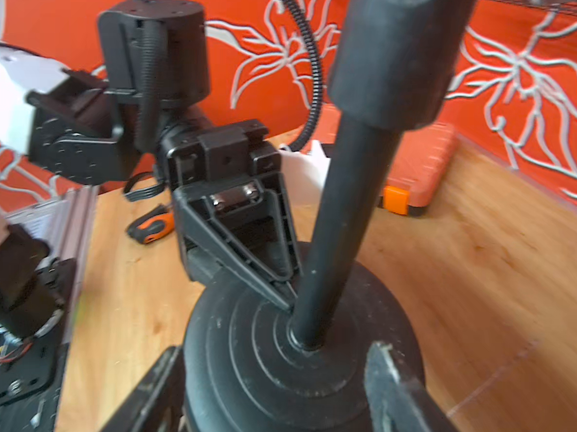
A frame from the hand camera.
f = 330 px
Input: The pole near [342, 221]: does the gripper go up or down in its camera picture to point straight at it?
Output: It's up.
Input: Is the pole near [342, 221] rightward of where the gripper currently is? (yes/no)
Output: Yes
Input: how far ahead along the gripper direction is the pole near [342, 221]
Output: The pole near [342, 221] is 1.7 cm ahead.
